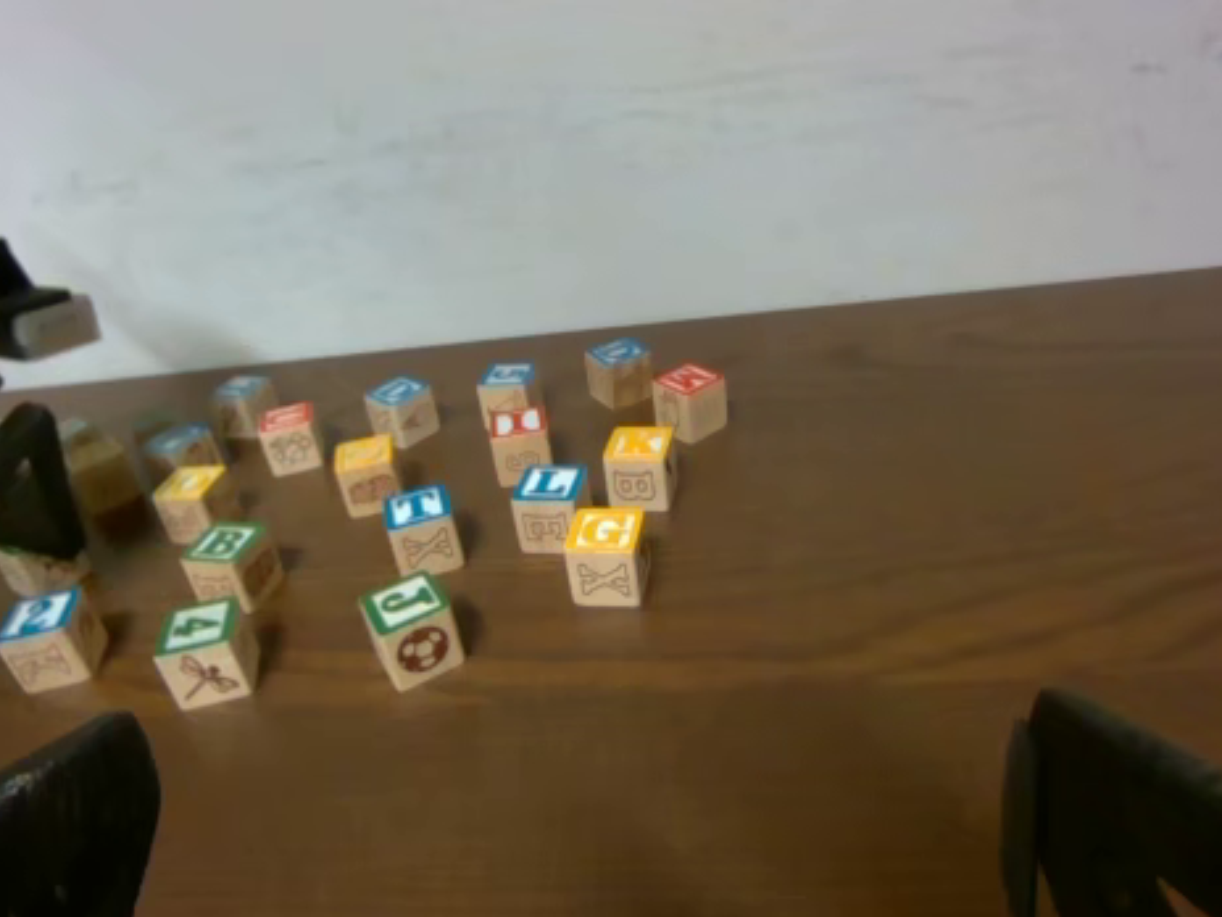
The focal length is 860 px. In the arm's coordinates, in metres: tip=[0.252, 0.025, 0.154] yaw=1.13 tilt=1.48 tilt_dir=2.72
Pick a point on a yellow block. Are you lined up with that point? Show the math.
Yellow block: at (604, 525)
Spot straight below the gripper: below the image
Error right in the image ≈ -0.005 m
Error up in the image ≈ 0.234 m
Image right, in the arm's axes = (cos(yaw), sin(yaw)) = (cos(1.13), sin(1.13)) = (0.427, 0.904)
Image up, in the arm's axes = (-sin(yaw), cos(yaw)) = (-0.904, 0.427)
Move = error right × image right + error up × image up = -0.005 × (0.427, 0.904) + 0.234 × (-0.904, 0.427) = (-0.214, 0.095) m
Goal = tip + move = (0.252, 0.025) + (-0.214, 0.095) = (0.038, 0.120) m
Distance to move = √((-0.214)² + 0.095²) = 0.234 m
Lined up (within 0.02 m)? 0.234 ≥ 0.02, so no
